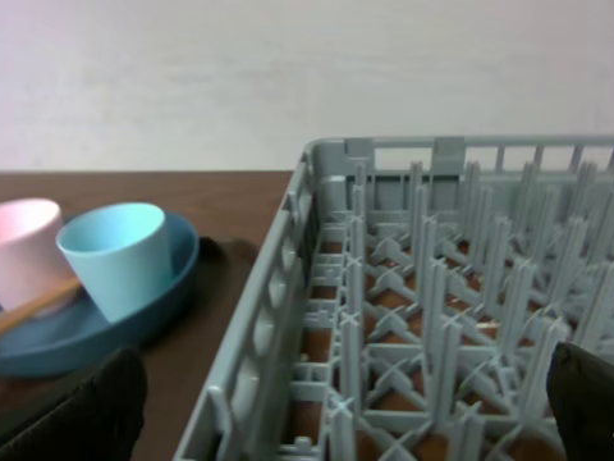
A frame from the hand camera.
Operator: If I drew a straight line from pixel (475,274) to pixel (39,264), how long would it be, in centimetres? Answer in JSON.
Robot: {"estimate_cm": 36.7}
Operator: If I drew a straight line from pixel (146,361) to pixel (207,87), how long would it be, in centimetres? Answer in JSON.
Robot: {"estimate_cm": 40.2}
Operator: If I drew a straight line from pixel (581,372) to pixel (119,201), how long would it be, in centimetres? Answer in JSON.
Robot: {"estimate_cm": 60.0}
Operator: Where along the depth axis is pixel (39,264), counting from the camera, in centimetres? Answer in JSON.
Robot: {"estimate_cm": 34.5}
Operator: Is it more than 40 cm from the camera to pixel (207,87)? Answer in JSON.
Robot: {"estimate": true}
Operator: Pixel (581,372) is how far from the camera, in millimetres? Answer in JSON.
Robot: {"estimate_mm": 79}
